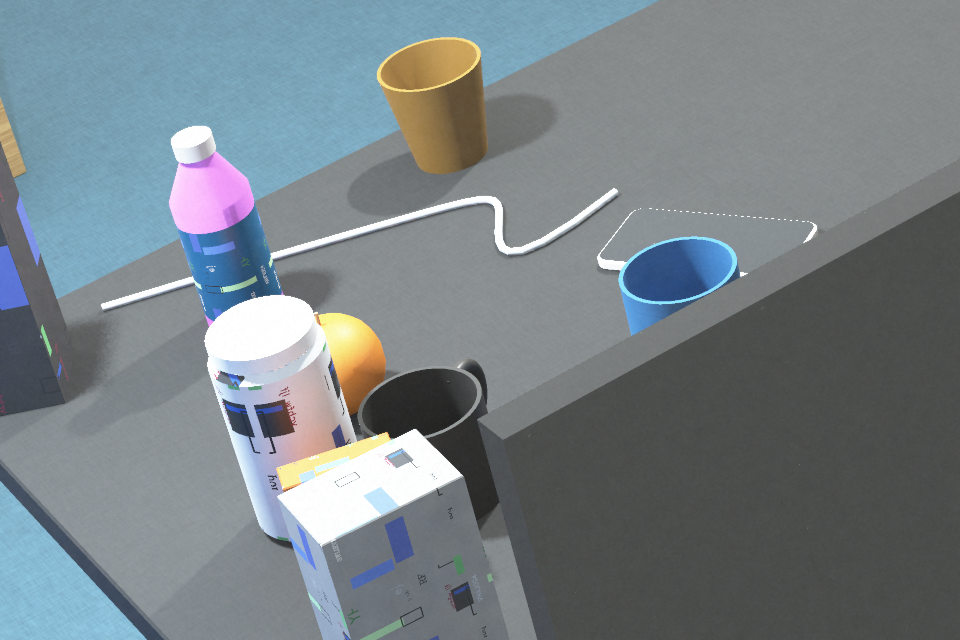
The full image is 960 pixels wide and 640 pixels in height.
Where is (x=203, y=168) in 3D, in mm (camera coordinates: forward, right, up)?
(2149, -198, 108)

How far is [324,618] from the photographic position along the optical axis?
5.736 feet

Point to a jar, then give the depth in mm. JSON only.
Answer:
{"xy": [275, 394], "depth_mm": 1909}

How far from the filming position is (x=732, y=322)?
119.8 centimetres

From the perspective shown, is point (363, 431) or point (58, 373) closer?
point (363, 431)

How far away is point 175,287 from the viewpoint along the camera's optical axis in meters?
2.287

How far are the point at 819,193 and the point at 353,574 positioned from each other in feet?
2.122

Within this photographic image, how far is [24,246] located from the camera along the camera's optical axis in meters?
2.160

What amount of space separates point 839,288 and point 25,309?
1.037 m

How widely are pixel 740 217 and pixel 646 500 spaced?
0.989 meters

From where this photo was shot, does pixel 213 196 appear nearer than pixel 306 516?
No

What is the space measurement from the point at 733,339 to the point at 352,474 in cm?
55.4

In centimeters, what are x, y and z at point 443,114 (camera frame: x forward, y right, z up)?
(230.8, -2.8, 15.8)

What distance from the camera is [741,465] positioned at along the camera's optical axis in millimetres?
1230

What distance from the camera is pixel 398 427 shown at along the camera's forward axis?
78.70 inches

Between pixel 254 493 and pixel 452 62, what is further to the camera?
pixel 452 62

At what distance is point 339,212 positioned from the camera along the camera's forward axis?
2.333 m

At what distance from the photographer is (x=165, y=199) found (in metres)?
4.403
